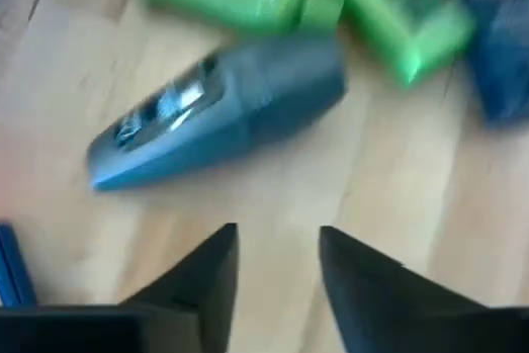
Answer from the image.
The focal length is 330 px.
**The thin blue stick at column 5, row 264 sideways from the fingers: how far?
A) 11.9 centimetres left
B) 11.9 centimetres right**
A)

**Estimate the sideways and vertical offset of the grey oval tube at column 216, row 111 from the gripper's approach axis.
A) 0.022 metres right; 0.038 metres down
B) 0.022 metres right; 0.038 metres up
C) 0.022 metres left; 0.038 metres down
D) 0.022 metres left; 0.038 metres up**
D)

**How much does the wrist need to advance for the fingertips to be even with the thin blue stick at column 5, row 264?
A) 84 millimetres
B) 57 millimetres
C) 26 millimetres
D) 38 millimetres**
C)

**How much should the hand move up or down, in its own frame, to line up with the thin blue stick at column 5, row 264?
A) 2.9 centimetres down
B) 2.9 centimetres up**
A)

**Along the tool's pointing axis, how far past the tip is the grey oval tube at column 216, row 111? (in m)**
0.023 metres.

